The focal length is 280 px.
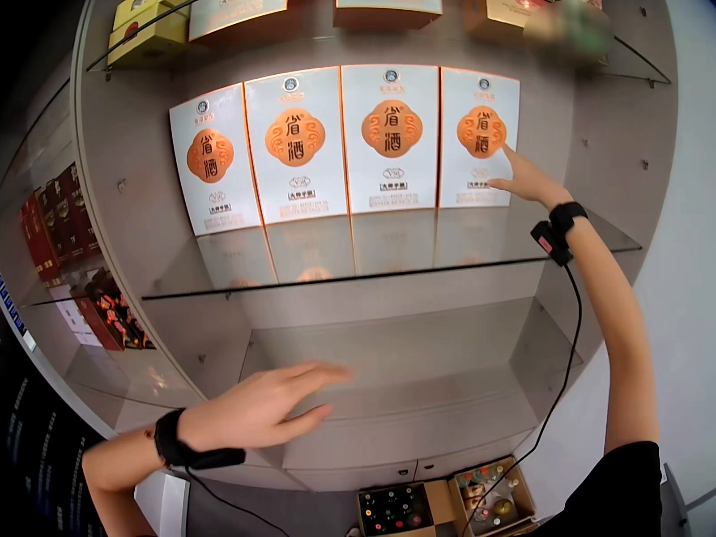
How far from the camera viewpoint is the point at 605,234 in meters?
0.475

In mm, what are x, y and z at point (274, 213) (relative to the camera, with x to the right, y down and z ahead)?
(-167, -108, 523)

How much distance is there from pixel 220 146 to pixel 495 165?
545 millimetres

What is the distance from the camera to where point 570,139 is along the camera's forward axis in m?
0.555

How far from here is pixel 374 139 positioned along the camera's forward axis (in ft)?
1.493

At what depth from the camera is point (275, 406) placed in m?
0.198

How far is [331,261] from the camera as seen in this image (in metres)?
0.592

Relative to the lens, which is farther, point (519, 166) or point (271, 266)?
point (271, 266)

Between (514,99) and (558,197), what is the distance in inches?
11.23

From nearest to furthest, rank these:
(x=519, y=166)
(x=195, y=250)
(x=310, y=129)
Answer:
(x=519, y=166) < (x=310, y=129) < (x=195, y=250)

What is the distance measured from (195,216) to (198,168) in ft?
0.352

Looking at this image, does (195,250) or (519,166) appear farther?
(195,250)

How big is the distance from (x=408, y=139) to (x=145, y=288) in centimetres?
54.8

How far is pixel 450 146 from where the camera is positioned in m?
0.467

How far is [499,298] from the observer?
84.5cm

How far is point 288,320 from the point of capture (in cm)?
77.5

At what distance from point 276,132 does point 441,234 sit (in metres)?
0.396

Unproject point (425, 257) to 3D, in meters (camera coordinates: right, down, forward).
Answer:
(0.150, -0.026, 0.601)

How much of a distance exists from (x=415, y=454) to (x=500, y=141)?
977mm

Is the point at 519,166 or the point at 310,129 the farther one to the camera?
the point at 310,129

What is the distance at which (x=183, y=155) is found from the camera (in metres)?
0.437

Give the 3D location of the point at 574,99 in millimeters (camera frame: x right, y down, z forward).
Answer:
(587, -490, 479)

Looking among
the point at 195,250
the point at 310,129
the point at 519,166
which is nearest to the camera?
the point at 519,166
